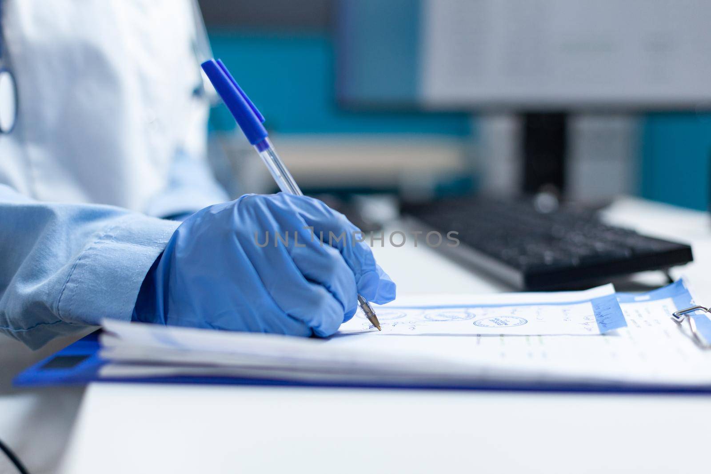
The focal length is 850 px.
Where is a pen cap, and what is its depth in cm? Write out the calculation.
Pixel: (236, 101)
Opposite edges: (208, 60), (262, 140)
Size in the image = sqrt((262 - 208)^2 + (140 - 60)^2) = 97 px
Actual size ≈ 5.0 cm
Depth = focal length * actual size / size in the image = 850 * 5.0 / 97 = 43.8 cm
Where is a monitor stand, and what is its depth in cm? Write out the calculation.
Pixel: (544, 152)
Opposite edges: (544, 193), (545, 112)
Size in the image = sqrt((545 - 544)^2 + (193 - 112)^2) = 81 px
Actual size ≈ 10.4 cm
Depth = focal length * actual size / size in the image = 850 * 10.4 / 81 = 109.1 cm
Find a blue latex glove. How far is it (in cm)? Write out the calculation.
Pixel: (259, 273)
Opposite edges: (146, 276), (377, 265)
Size in the image = sqrt((377 - 146)^2 + (276 - 265)^2) = 231 px
Actual size ≈ 10.9 cm
Depth = focal length * actual size / size in the image = 850 * 10.9 / 231 = 40.1 cm
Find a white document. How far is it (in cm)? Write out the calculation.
Pixel: (497, 315)
Opposite edges: (341, 328), (621, 310)
Size in the image = sqrt((621 - 341)^2 + (328 - 310)^2) = 281 px
Actual size ≈ 14.4 cm
Depth = focal length * actual size / size in the image = 850 * 14.4 / 281 = 43.6 cm
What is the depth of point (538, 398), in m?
0.35
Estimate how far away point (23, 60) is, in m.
0.56
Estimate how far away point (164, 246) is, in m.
0.43
